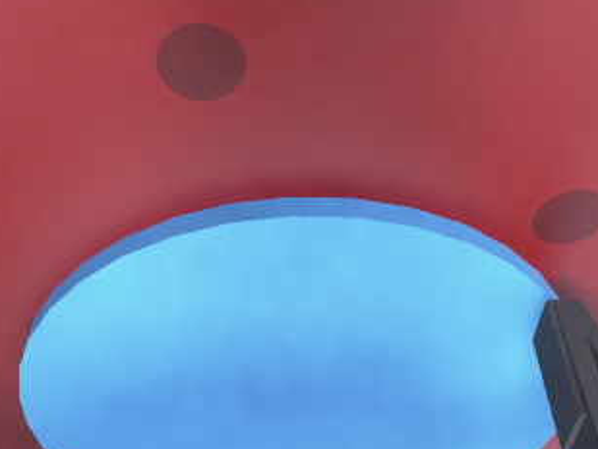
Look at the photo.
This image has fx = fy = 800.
depth reading for the coaster at (291, 366): 13.7 cm
camera-nearest of the spot at pixel (542, 120) and the spot at pixel (277, 353): the spot at pixel (542, 120)
estimated 3D distance, the spot at pixel (542, 120) to the spot at pixel (277, 353): 5.6 cm
the spot at pixel (169, 76) observed depth: 10.1 cm
estimated 3D distance, the spot at pixel (395, 161) to the coaster at (291, 366): 4.4 cm
the spot at pixel (409, 14) to the spot at pixel (169, 76) dist: 3.0 cm
the spot at pixel (409, 14) distance from viewpoint: 9.7 cm
the spot at pixel (395, 161) observed depth: 11.2 cm
